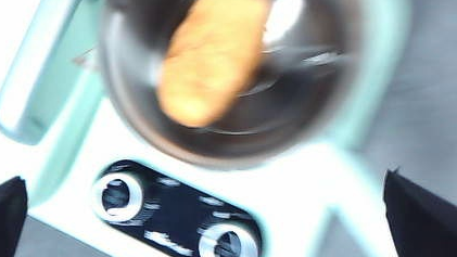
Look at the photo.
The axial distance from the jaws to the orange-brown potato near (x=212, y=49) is 6 inches.
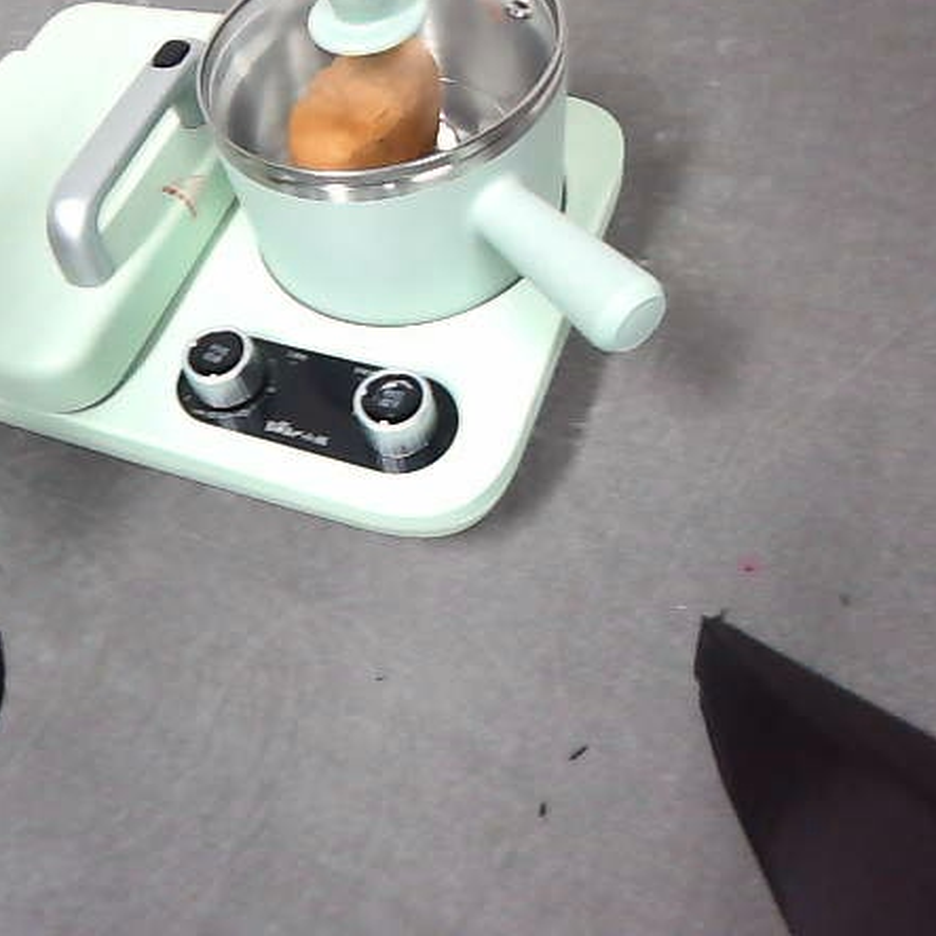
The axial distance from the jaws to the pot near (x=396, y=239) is 11 inches.
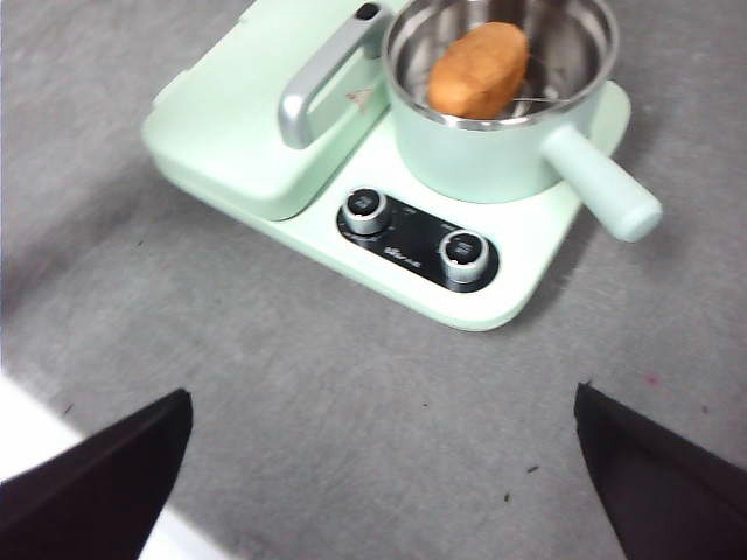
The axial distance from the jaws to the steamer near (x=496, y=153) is 10 inches.
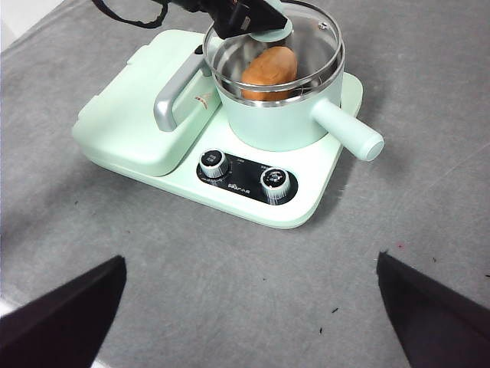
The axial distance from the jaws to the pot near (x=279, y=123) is 11 inches.
